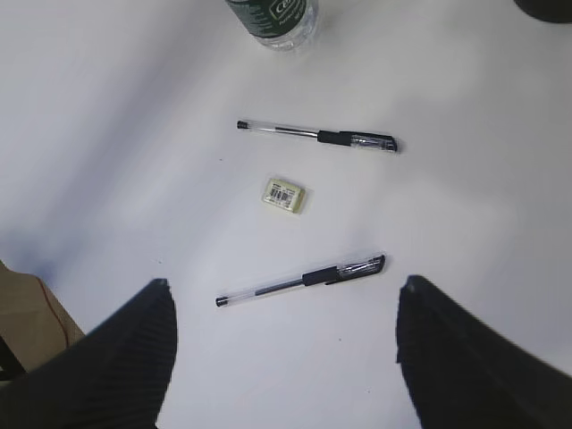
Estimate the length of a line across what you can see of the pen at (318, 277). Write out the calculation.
Actual size ≈ 15.0 cm
Endpoints: (215, 302), (383, 263)
Size in pixels = √((383 − 215)² + (302 − 263)²) = 172 px
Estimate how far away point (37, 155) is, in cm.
52.7
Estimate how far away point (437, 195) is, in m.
0.34
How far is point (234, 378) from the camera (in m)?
0.37
